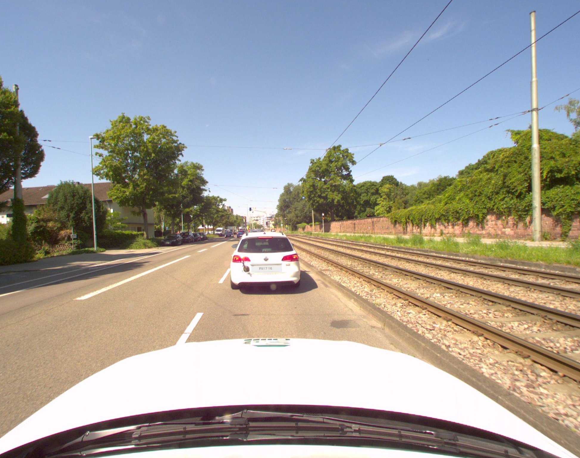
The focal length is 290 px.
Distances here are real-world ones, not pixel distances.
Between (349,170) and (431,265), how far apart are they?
53267 mm

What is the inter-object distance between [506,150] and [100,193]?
4757 cm

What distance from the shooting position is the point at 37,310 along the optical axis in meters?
5.30

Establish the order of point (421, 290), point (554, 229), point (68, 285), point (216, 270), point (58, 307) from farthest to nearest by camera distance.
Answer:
point (554, 229) > point (216, 270) > point (68, 285) > point (421, 290) > point (58, 307)

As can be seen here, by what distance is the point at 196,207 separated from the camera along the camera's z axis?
2007 inches

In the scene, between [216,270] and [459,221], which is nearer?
[216,270]

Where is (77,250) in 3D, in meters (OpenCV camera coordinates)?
(-19.19, 1.88, 24.14)

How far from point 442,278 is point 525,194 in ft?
41.0

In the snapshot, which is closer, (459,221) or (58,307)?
(58,307)

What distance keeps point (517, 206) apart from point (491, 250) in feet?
27.1

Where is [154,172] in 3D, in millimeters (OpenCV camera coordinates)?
(-16448, -6697, 33150)

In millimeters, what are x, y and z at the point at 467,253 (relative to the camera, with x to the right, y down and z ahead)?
(7026, 983, 12359)

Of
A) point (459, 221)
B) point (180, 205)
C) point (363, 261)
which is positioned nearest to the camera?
point (363, 261)

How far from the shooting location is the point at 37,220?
23729mm

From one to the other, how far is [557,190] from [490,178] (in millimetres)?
4000

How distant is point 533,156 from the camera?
17.1m

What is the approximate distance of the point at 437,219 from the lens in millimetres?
24394

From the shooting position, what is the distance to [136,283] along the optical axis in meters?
8.15

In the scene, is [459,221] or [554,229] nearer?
[554,229]

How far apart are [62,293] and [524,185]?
21.3 m

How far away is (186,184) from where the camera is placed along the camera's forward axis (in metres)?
41.4

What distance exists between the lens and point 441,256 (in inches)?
497

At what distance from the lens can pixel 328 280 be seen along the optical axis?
311 inches
